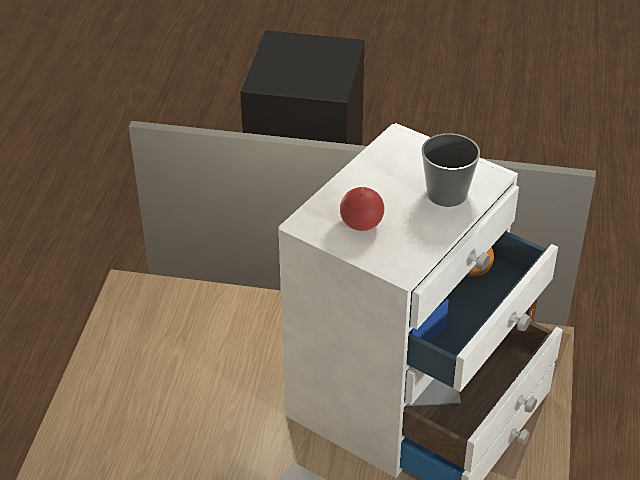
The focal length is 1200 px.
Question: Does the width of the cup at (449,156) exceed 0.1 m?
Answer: no

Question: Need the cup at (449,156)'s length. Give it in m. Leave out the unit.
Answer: 0.11

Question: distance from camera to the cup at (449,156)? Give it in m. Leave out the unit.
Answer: 1.86

